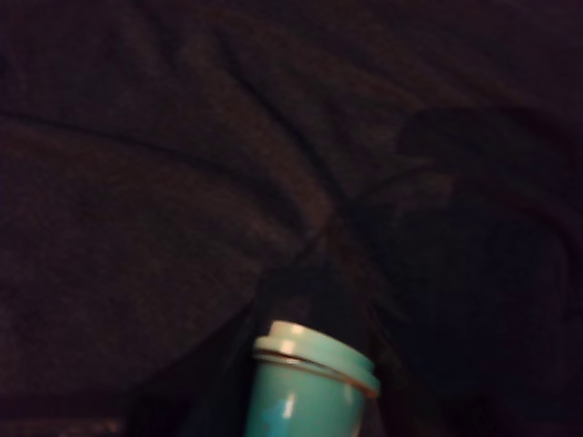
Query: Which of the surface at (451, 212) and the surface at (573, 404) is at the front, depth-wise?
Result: surface at (573, 404)
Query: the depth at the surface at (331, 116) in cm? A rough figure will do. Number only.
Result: 26
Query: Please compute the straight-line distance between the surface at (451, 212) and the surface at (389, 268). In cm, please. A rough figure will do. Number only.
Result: 5
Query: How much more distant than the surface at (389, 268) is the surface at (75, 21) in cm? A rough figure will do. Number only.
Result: 10
